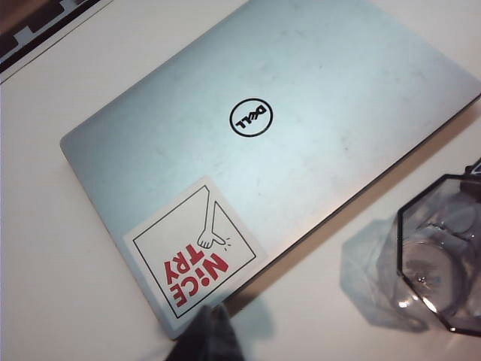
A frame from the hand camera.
Test item: indicate whether the white sticker at <197, 255> is located left or right of the gripper. Tell me briefly.
Answer:
Left for the white sticker at <197, 255>.
remaining fingertip advance to the white sticker at <197, 255>? Tell me briefly.
Answer:
About 148 mm, forward only.
